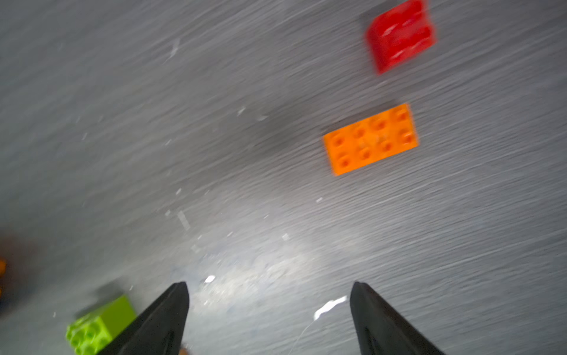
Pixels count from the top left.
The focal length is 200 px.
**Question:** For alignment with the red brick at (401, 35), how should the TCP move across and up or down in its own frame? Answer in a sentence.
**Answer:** Shift it 8.2 centimeters to the right and 10.8 centimeters up.

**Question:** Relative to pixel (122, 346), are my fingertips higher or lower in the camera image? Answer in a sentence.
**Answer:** The fingertips are higher in the camera image.

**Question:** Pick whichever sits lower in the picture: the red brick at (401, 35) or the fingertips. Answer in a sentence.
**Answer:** The fingertips are lower in the picture.

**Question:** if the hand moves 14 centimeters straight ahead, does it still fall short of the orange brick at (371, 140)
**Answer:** No

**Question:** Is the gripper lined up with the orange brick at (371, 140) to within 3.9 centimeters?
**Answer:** No

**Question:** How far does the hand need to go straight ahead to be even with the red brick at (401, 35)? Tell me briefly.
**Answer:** Close to 9.6 centimeters.

